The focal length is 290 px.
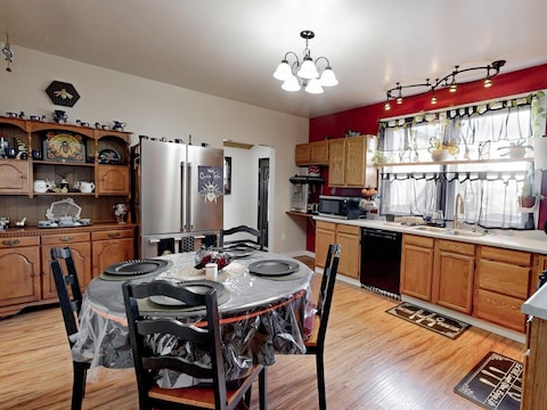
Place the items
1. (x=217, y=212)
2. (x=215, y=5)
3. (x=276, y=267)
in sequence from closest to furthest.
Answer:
(x=276, y=267) → (x=215, y=5) → (x=217, y=212)

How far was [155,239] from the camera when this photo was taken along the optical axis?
366 cm

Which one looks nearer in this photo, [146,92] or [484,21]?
[484,21]

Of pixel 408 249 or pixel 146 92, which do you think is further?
pixel 146 92

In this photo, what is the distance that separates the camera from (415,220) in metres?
3.82

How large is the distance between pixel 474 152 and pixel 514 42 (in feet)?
4.07

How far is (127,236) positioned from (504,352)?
13.2 ft

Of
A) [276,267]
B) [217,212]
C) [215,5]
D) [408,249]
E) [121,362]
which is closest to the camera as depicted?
[121,362]

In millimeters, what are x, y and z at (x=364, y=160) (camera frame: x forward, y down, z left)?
(4264, -672, -1368)

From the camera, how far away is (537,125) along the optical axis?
2.73 meters

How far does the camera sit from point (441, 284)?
3.01 m

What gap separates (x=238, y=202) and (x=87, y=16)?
484 cm

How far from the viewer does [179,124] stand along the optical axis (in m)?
4.39

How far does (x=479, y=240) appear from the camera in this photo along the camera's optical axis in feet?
8.76

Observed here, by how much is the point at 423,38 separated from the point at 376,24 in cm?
50

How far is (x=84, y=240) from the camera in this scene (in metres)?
3.44

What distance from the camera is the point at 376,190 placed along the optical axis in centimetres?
435

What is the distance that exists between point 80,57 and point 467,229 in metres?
4.88

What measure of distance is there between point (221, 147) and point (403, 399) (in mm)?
3999

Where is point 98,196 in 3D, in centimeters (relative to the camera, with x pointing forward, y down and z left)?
(383, -10, 208)

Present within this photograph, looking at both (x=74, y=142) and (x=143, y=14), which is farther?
(x=74, y=142)

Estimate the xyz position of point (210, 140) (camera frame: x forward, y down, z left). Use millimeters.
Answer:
(4690, -995, 946)

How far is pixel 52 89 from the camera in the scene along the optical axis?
3.55m
